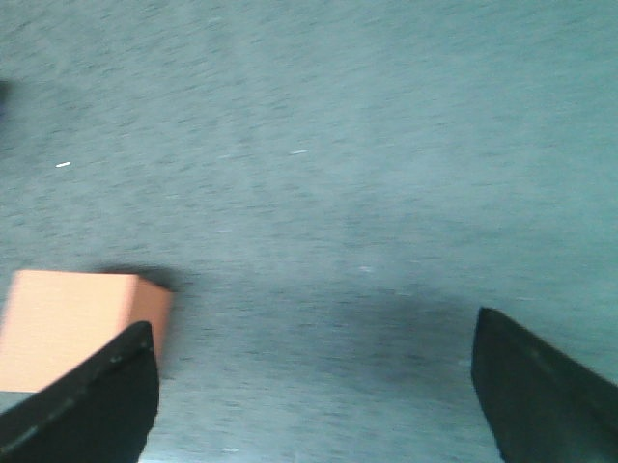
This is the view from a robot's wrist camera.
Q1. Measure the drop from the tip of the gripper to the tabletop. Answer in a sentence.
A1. The drop is 17.9 cm.

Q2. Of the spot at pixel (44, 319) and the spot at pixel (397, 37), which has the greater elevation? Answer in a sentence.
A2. It's the spot at pixel (44, 319).

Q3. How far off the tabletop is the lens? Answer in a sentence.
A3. The camera is at 30.0 cm.

